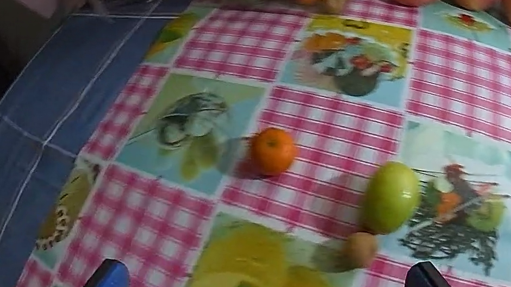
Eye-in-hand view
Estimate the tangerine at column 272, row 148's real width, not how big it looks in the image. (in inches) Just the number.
1.4
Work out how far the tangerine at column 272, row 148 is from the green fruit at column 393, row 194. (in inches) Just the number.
3.7
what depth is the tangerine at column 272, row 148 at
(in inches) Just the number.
9.7
